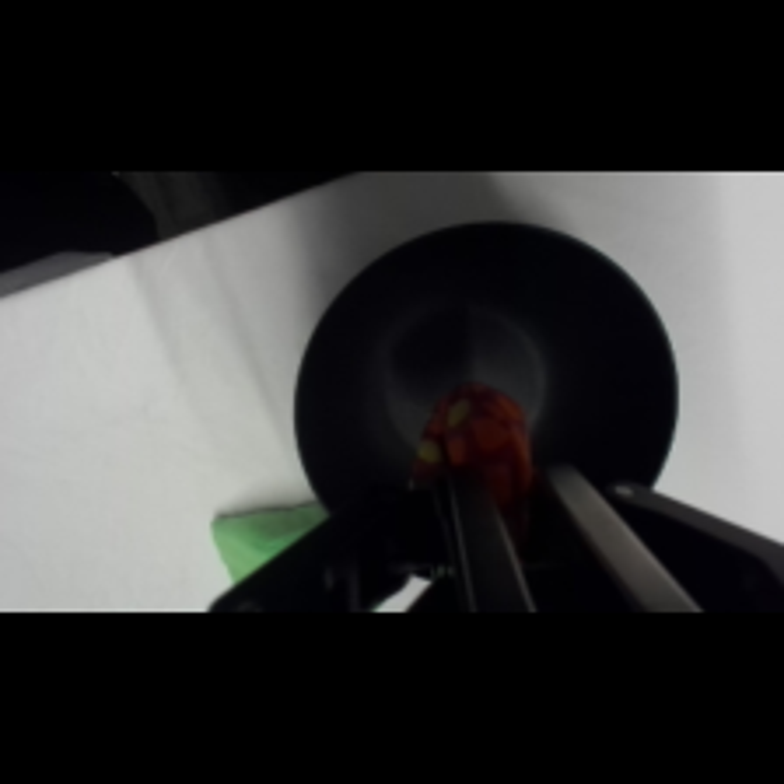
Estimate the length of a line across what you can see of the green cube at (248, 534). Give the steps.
Actual span ≈ 5.6 cm
Edge pixels: (218, 555), (294, 504)
Apparent span = √((294 − 218)² + (555 − 504)²) = 92 px
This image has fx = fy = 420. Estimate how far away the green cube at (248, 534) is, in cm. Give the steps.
Distance = focal length × actual span / apparent span = 420 × 5.6 / 92 = 25.6 cm
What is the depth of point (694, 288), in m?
0.24
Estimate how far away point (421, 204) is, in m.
0.23
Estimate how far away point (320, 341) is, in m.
0.19
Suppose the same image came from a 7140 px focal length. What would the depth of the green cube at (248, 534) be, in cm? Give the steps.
Distance = focal length × actual span / apparent span = 7140 × 5.6 / 92 = 434.6 cm
